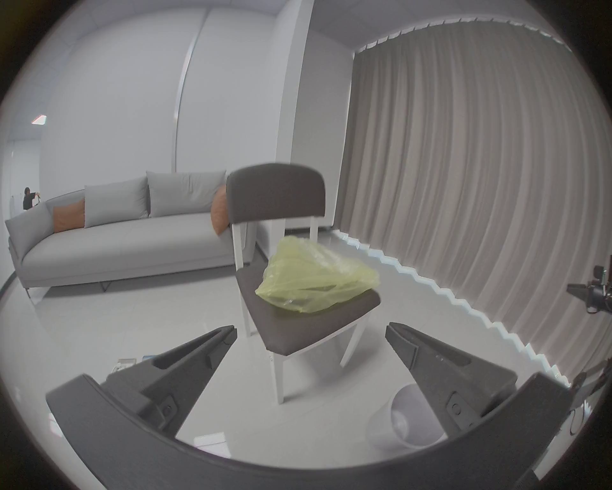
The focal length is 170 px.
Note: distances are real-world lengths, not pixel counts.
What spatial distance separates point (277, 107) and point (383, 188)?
4.370ft

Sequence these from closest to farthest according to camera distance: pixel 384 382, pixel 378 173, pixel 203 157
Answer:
pixel 384 382 → pixel 203 157 → pixel 378 173

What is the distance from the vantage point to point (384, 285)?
4.275 ft

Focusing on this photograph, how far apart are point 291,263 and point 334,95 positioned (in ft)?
8.091

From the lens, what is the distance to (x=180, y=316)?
2.518 feet

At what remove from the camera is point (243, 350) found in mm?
674

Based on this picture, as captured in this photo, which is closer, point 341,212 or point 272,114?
point 272,114

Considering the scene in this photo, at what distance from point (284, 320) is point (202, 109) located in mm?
2015

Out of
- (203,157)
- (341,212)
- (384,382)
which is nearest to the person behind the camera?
(384,382)

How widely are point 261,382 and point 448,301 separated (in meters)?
1.514

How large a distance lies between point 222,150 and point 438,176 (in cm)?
214.0

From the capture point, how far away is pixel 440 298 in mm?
1145

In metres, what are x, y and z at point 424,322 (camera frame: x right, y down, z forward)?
(0.789, 0.518, 0.903)

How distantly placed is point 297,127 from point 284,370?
223.4 centimetres

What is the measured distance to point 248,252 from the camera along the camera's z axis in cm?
117.3

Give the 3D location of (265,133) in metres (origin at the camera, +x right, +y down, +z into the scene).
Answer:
(-0.334, -0.891, 1.142)

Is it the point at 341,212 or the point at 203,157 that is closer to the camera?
the point at 203,157

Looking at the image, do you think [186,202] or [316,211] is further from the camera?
[186,202]

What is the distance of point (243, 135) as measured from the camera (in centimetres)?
149.8

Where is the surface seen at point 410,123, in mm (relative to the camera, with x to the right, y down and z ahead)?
(1062, -1257, 1285)

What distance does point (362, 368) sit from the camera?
0.640 meters

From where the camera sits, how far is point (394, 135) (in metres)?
1.444

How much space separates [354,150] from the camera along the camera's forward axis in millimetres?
1982
